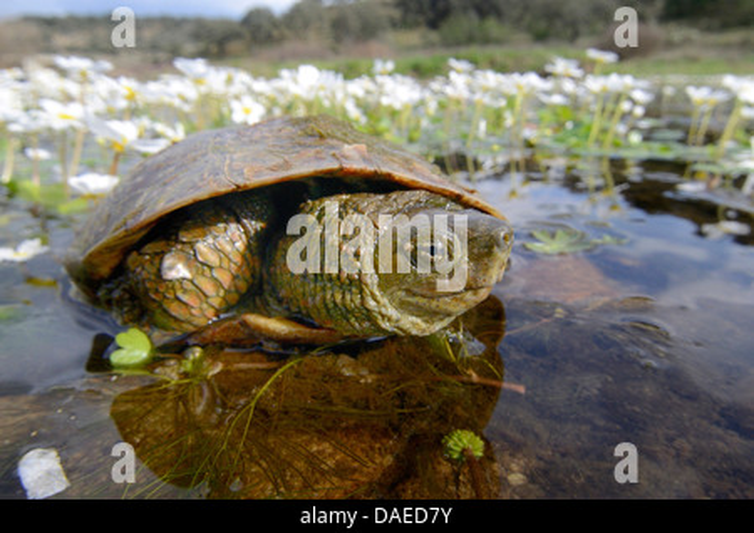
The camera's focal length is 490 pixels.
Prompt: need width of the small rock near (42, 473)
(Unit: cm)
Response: around 1.2 cm

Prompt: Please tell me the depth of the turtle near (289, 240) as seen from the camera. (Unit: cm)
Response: around 16.8 cm

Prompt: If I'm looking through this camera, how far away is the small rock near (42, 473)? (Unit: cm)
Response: around 12.7 cm

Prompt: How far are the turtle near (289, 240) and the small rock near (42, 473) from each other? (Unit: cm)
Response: around 9.3 cm

